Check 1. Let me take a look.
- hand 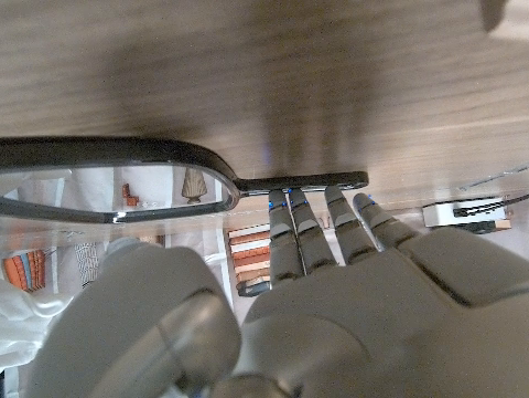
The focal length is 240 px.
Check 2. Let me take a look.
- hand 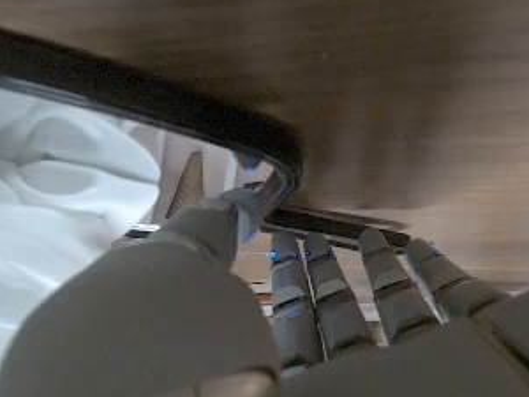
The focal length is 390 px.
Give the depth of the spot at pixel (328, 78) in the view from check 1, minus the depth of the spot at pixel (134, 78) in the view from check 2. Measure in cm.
-2.1 centimetres.
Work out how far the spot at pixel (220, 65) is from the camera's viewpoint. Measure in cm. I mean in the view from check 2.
9.6 centimetres.
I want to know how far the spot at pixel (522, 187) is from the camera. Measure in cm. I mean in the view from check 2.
16.1 centimetres.
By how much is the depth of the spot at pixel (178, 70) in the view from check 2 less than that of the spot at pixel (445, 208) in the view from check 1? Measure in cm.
39.9 centimetres.
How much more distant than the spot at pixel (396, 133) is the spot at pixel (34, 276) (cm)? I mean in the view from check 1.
68.2 centimetres.
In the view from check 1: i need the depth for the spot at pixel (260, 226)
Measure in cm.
64.9 centimetres.
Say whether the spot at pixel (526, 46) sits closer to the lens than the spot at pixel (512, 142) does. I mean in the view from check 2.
Yes.
